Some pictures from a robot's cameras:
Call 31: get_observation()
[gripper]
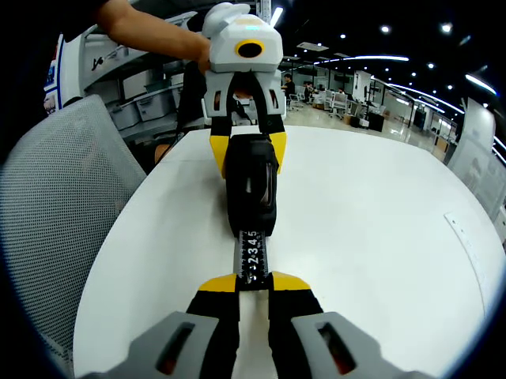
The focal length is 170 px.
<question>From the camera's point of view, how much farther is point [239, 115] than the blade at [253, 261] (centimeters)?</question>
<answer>about 82.7 cm</answer>
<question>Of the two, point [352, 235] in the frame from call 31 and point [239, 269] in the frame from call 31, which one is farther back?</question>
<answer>point [352, 235] in the frame from call 31</answer>
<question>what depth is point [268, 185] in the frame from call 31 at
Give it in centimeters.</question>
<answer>about 13.7 cm</answer>
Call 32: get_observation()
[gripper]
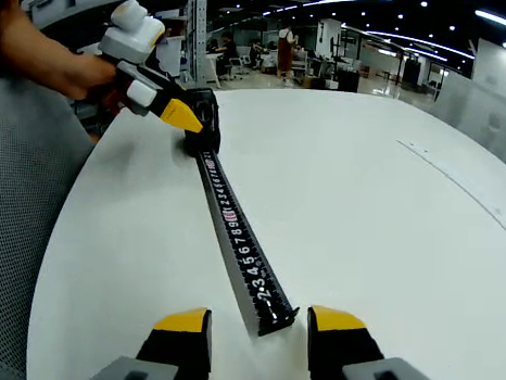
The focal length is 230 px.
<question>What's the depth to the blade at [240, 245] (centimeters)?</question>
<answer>about 16.7 cm</answer>
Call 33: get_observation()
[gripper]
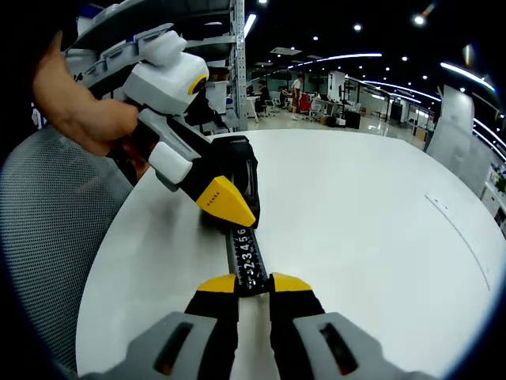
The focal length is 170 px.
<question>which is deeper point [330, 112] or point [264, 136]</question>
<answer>point [330, 112]</answer>
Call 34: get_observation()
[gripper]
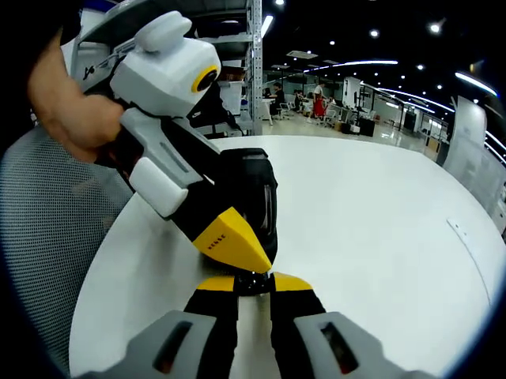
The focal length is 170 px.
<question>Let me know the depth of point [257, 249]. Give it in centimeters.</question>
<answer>about 9.7 cm</answer>
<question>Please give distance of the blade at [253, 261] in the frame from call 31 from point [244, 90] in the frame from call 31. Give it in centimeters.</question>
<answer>about 19.0 cm</answer>
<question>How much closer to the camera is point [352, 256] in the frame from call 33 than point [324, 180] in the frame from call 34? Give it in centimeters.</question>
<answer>12.3 cm</answer>
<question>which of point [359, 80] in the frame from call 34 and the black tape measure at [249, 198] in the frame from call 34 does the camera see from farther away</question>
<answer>point [359, 80] in the frame from call 34</answer>
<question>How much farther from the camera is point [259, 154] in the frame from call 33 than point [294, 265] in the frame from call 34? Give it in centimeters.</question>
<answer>20.7 cm</answer>
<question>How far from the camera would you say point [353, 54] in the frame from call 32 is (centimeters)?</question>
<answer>about 471.1 cm</answer>
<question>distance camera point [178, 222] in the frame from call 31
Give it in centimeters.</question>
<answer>about 17.9 cm</answer>
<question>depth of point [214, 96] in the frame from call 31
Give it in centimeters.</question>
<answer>about 15.6 cm</answer>
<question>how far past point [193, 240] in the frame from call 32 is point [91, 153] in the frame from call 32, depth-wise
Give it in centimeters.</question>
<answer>about 16.4 cm</answer>
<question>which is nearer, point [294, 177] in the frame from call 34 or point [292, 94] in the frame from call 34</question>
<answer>point [294, 177] in the frame from call 34</answer>
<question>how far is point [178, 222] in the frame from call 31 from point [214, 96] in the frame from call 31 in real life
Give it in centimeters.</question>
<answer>about 14.8 cm</answer>
